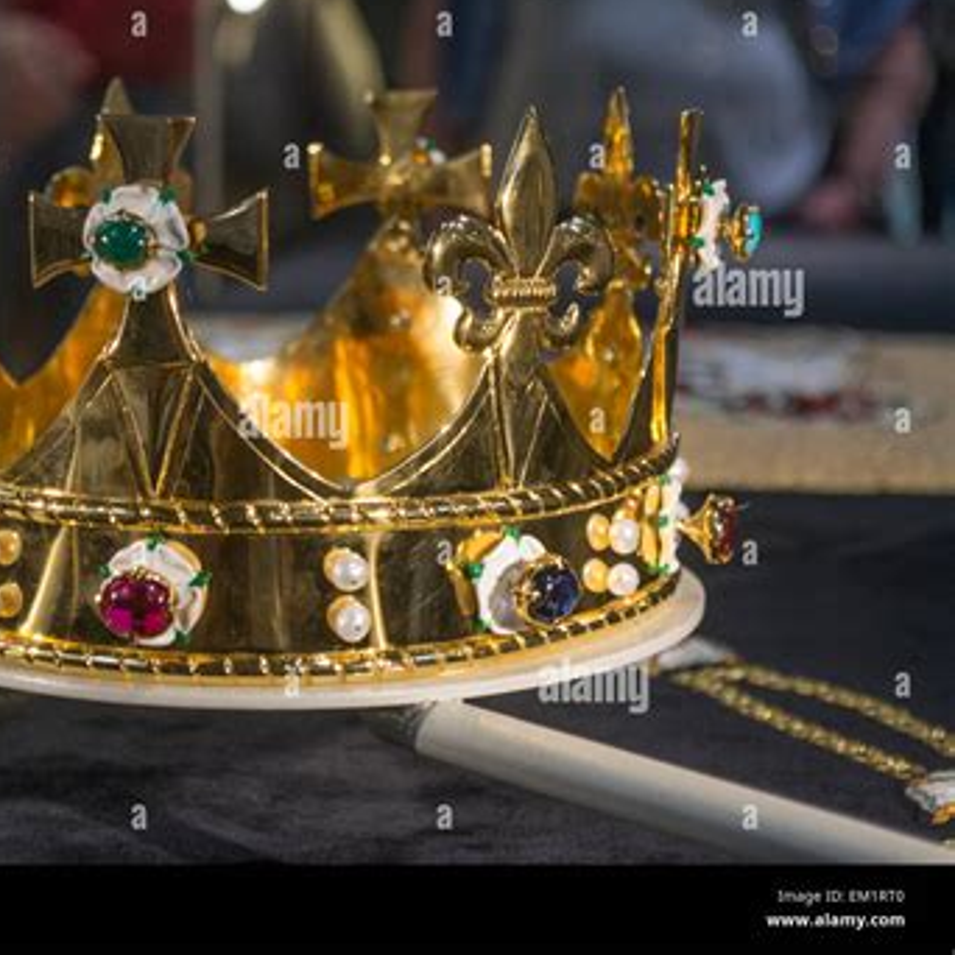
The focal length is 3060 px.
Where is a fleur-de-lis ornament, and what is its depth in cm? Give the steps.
Pixel: (520, 261)
Edges: (509, 372), (534, 110)
Span in the image = √((534 - 509)² + (372 - 110)²) = 263 px
True span ≈ 6.4 cm
Depth = focal length · true span / span in the image = 3060 · 6.4 / 263 = 74.5 cm
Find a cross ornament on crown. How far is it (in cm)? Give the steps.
Pixel: (143, 219)
Edges: (29, 210), (266, 230)
Span in the image = √((266 - 29)² + (230 - 210)²) = 238 px
True span ≈ 5.6 cm
Depth = focal length · true span / span in the image = 3060 · 5.6 / 238 = 72.0 cm
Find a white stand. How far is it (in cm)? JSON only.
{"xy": [325, 696], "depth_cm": 71.0}
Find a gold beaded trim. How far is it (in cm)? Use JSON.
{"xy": [255, 657], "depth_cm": 71.7}
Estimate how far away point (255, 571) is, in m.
0.722
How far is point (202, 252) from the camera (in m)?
0.726
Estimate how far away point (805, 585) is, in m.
0.959
